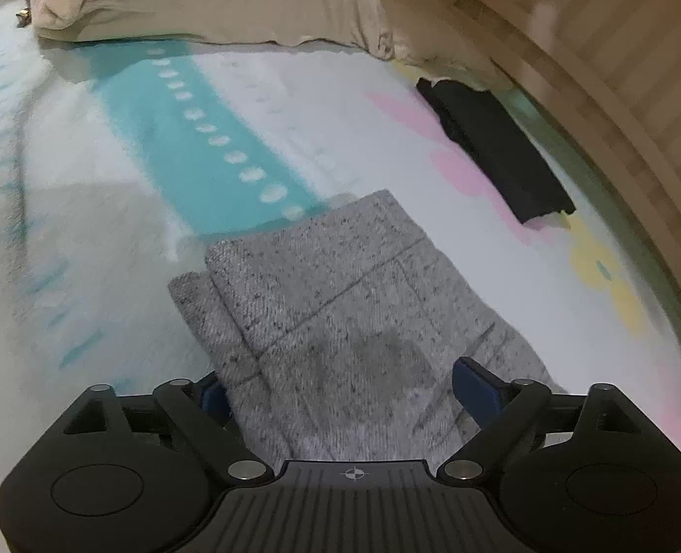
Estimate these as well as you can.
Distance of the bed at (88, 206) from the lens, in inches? Depth: 5.9 inches.
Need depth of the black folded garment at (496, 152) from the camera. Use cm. 43.5 centimetres or so.
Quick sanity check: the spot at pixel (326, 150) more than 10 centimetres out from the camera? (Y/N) Y
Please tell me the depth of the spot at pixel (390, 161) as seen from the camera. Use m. Depth: 0.326 metres.
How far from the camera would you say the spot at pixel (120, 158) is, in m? I'd estimate 0.173 metres.
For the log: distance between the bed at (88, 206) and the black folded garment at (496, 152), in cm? Roughly 45.5 centimetres.
